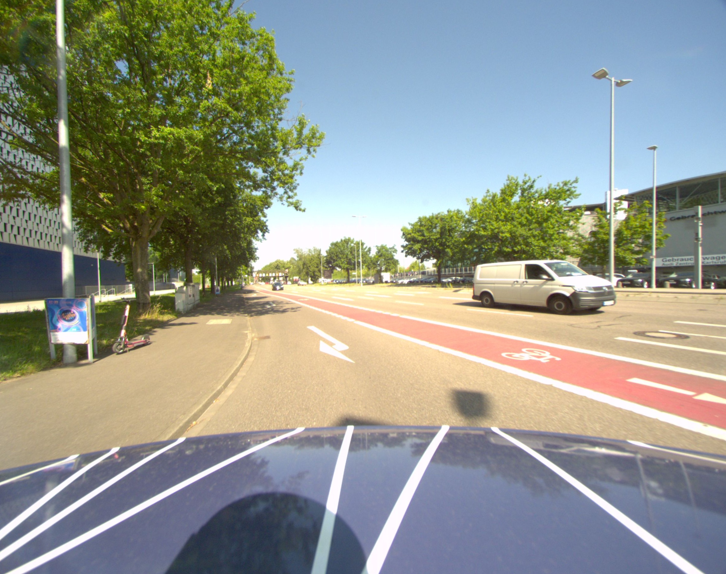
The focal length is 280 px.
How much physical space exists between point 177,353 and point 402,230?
38466 millimetres

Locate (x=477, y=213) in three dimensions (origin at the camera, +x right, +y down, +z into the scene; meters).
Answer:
(12.20, -7.89, 30.63)

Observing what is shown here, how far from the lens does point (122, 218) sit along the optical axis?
33.0ft

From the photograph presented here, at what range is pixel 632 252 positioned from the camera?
81.7ft

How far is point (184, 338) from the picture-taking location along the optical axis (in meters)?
8.47

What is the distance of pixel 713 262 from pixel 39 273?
2652 inches

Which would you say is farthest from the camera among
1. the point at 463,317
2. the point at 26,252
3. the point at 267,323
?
the point at 26,252

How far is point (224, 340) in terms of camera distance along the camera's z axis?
8230 mm

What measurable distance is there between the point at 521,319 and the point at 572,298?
1.60m

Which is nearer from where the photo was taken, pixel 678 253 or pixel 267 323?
pixel 267 323

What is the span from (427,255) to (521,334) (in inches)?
1561

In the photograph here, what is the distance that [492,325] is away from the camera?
9.21 m

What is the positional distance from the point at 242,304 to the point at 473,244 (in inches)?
1011

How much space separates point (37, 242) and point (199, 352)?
32014 mm

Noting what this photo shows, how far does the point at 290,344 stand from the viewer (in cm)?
789

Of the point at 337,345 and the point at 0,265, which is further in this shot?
the point at 0,265

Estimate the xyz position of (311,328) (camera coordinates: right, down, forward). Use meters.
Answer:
(-1.89, 1.51, 10.11)

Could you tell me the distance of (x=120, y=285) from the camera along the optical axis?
41.7 metres

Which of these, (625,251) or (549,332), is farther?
(625,251)

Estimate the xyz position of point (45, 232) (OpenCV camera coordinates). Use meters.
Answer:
(-30.62, -5.20, 25.70)

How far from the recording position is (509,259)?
35029 mm

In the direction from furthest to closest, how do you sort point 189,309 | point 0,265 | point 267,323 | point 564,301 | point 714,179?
point 714,179 > point 0,265 > point 189,309 > point 267,323 > point 564,301

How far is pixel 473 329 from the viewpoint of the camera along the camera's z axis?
866cm
